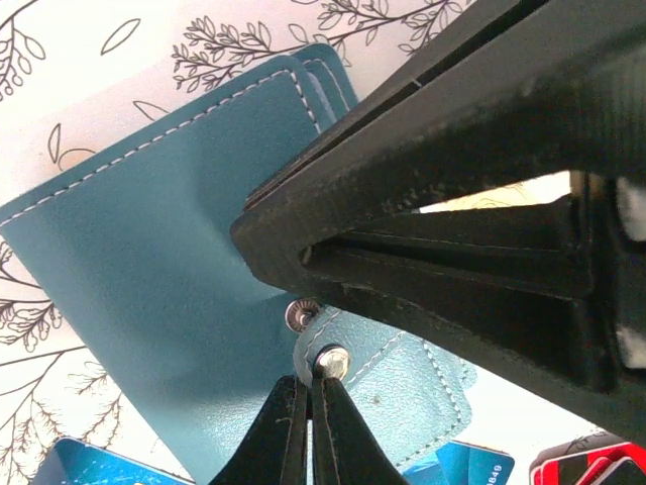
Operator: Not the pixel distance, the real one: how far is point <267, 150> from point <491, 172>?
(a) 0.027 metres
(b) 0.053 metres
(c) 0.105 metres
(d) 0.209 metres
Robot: (b)
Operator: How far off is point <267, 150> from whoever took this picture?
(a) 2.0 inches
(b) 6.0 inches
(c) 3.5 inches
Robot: (c)
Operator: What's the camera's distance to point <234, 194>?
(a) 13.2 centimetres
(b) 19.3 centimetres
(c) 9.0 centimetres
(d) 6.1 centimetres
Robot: (c)
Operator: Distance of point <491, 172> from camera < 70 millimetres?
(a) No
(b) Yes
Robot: (b)
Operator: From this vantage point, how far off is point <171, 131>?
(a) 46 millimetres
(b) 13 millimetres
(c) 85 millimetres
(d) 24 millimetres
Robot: (c)
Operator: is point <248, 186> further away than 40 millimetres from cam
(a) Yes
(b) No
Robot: (a)
